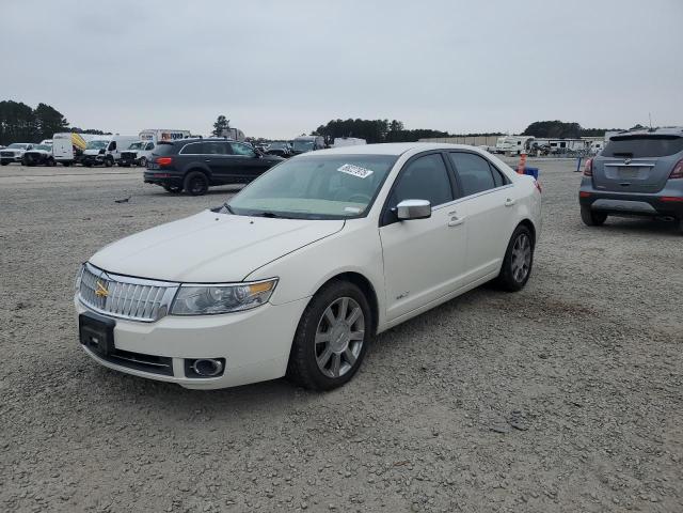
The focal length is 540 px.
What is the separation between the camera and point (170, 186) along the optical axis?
16.1 m

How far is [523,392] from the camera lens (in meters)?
3.47

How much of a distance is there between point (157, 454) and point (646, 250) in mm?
7305

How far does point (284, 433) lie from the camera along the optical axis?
303 centimetres

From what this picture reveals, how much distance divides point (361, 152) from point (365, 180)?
577 millimetres

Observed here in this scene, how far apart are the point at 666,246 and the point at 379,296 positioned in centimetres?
626

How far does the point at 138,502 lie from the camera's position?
8.14ft

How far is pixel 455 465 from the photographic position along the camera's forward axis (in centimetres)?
273

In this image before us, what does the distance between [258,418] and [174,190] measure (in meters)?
15.0

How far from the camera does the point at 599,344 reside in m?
4.22

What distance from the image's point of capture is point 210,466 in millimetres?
2748

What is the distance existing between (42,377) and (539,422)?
128 inches

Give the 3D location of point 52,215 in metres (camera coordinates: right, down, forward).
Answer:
(-6.38, -0.91, 11.91)

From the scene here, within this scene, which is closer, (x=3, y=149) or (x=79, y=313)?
(x=79, y=313)

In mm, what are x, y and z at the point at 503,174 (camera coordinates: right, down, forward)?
(1625, -821, 5418)

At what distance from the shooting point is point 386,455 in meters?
2.82

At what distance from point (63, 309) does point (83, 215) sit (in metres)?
7.43

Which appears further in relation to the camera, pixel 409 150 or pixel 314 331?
pixel 409 150

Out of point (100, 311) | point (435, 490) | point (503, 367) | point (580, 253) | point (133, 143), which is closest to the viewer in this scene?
point (435, 490)

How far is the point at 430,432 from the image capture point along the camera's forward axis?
302 cm

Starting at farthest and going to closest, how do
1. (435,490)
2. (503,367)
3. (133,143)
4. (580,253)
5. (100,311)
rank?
(133,143)
(580,253)
(503,367)
(100,311)
(435,490)

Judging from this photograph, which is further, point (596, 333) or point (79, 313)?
point (596, 333)

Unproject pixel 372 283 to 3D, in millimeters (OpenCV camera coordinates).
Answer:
(213, 184, 3641)
